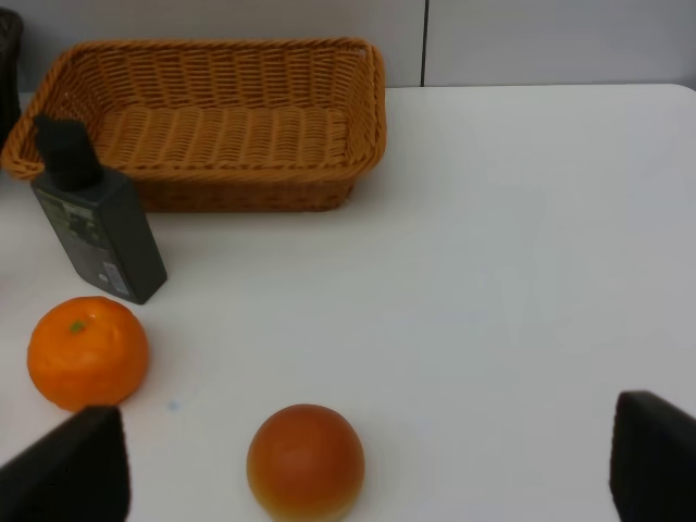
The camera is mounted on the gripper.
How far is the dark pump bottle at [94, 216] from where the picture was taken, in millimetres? about 422mm
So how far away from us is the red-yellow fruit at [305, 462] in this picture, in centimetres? about 34.7cm
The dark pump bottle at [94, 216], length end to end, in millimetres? about 148mm
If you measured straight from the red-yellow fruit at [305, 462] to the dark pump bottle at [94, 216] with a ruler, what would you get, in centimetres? about 20.8cm
